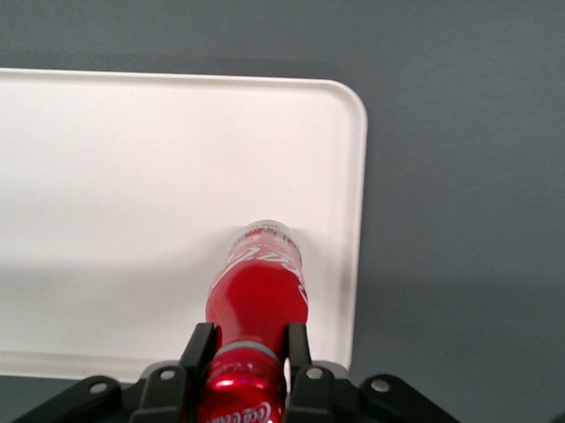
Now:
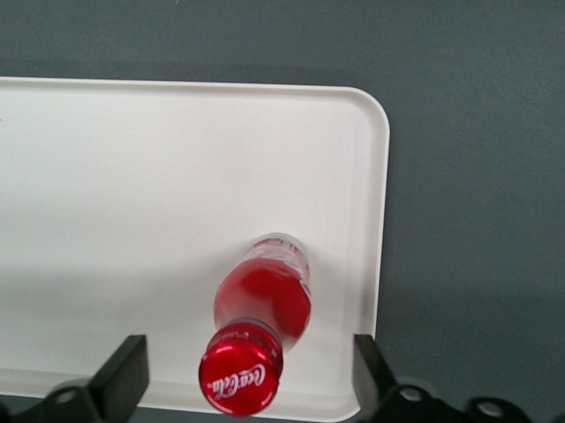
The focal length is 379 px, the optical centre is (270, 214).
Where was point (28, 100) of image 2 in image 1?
[19, 91]
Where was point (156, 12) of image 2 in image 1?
[143, 5]
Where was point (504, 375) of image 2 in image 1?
[471, 346]
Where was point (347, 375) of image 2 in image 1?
[328, 349]
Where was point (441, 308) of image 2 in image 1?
[414, 286]
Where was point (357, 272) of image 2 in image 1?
[337, 252]
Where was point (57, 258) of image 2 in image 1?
[50, 245]
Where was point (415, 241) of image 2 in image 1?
[391, 224]
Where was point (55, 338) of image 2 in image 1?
[50, 321]
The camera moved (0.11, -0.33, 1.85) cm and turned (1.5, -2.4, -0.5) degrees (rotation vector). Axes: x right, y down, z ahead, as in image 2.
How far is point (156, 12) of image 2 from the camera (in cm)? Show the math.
Match in image 1: (143, 5)
Lens distortion: small
Corrected for the turn = (143, 5) rotated by (-1.5, 2.4, 0.5) degrees = (164, 19)
Disparity in x = 164 − 156 = 8 px, too small to triangulate
Depth by eye ≈ 29.9 cm
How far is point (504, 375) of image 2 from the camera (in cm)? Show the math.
Match in image 1: (471, 346)
Lens distortion: small
Corrected for the turn = (471, 346) rotated by (-1.5, 2.4, 0.5) degrees = (493, 362)
Disparity in y = 362 − 375 = -13 px
Pixels from centre = 362 − 214 = 148 px
Depth = (focal length × move down − pixels from centre × move ahead) ÷ disparity = (379 × (-0.33) − 148 × 1.85) ÷ (-13) = (-125.07 − 273.8) ÷ (-13) = -398.87 ÷ (-13) = 30.7 cm
